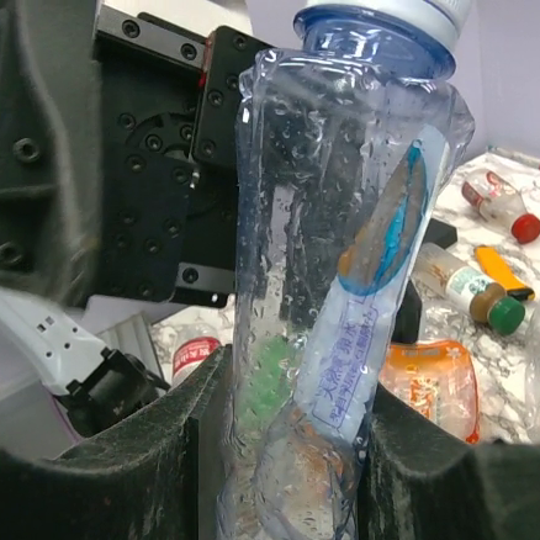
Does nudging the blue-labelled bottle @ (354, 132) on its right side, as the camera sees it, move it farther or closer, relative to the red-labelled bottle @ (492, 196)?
farther
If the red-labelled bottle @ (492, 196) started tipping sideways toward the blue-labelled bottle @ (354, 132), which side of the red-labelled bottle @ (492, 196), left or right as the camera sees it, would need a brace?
left
